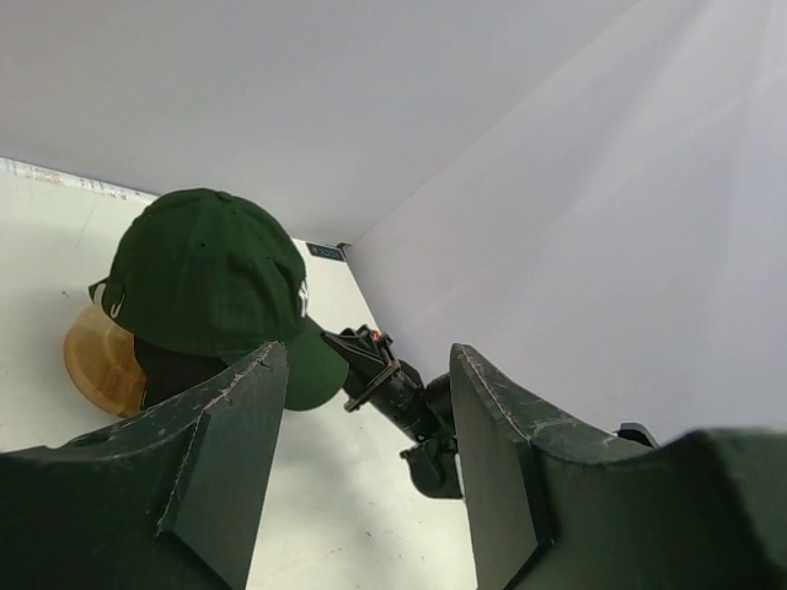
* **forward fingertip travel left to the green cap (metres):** 0.184
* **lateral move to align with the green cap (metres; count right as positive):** -0.145
